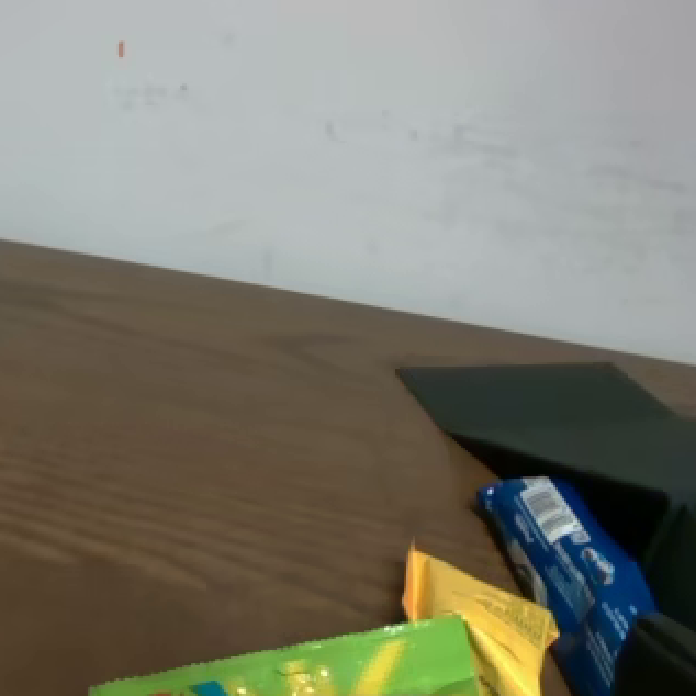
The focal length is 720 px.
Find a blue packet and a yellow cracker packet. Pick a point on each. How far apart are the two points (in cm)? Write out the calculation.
Blue packet: at (580, 578), depth ≈ 30.6 cm
Yellow cracker packet: at (512, 633), depth ≈ 28.2 cm
Difference across the image ≈ 4.0 cm
Depth difference = 30.6 − 28.2 = 2.4 cm
Total distance = √(difference across the image² + depth difference²) = √(4.0² + 2.4²) = 4.7 cm
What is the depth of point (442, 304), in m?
0.618
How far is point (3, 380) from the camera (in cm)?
43.8
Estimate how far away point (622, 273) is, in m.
0.587
